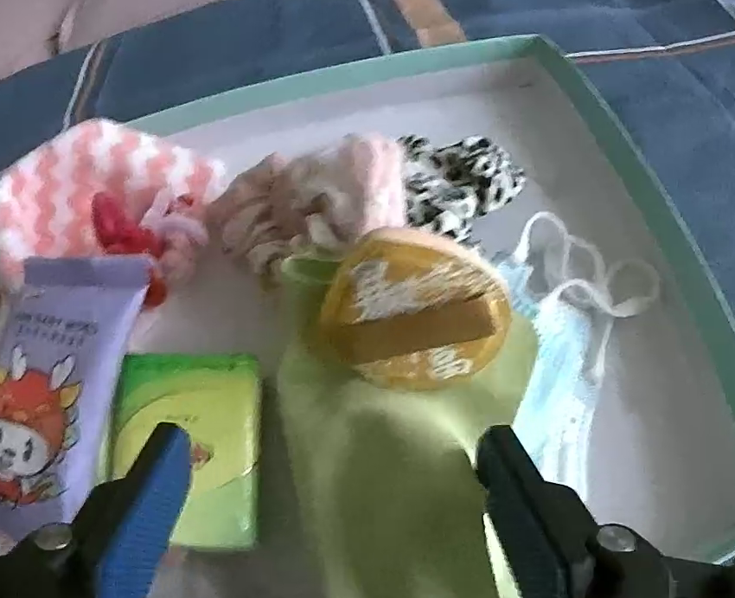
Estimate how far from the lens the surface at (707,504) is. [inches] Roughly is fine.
Approx. 6in.
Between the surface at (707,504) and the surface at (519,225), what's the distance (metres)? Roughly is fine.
Approx. 0.13m.
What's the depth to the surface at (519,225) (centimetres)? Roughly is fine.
Approx. 20cm.
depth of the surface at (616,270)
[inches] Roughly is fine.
Approx. 7in.
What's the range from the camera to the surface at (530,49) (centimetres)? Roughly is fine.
Approx. 23cm.
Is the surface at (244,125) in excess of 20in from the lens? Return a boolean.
False
